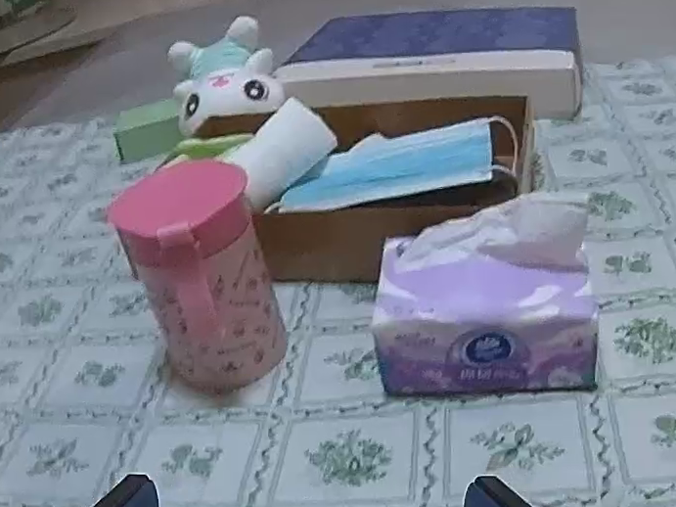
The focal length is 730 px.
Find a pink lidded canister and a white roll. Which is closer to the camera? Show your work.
Pink lidded canister: at (206, 280), depth ≈ 45.2 cm
White roll: at (289, 148), depth ≈ 61.7 cm
Depths: 45.2 < 61.7
Answer: pink lidded canister
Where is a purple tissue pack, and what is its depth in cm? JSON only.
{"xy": [484, 312], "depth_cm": 41.8}
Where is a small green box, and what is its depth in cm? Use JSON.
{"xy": [146, 132], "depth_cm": 85.7}
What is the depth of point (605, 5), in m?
1.04
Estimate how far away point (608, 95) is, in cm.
76.0
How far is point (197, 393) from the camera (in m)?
0.51
